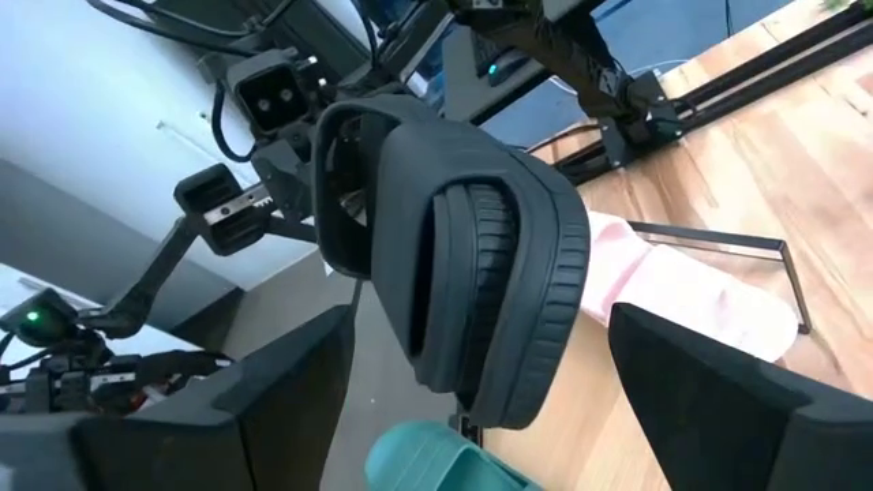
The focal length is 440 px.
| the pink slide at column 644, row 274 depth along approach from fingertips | 11.1 inches |
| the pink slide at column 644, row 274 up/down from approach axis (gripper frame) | 4.5 inches down |
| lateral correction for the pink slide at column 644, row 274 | right |
